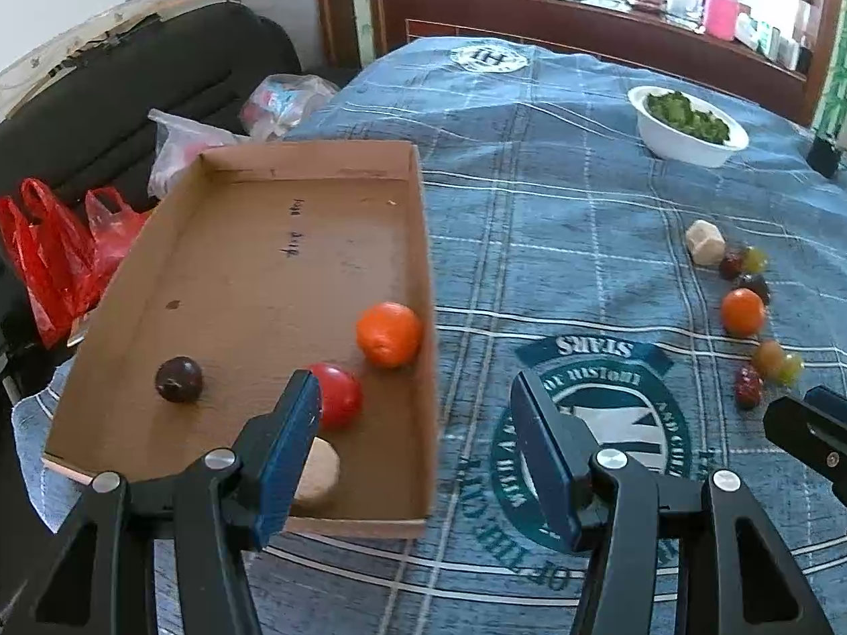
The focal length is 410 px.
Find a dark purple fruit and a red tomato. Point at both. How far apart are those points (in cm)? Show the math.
Dark purple fruit: at (180, 381), depth ≈ 19.1 cm
Red tomato: at (340, 391), depth ≈ 19.2 cm
Difference across the image ≈ 9.0 cm
Depth difference = 19.2 − 19.1 = 0.1 cm
Straight-line distance = √(difference across the image² + depth difference²) = √(9.0² + 0.1²) = 9.0 cm
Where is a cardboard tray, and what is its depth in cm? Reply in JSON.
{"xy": [254, 269], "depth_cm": 27.7}
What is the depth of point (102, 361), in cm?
19.6
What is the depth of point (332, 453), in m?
0.164
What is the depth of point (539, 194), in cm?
34.3
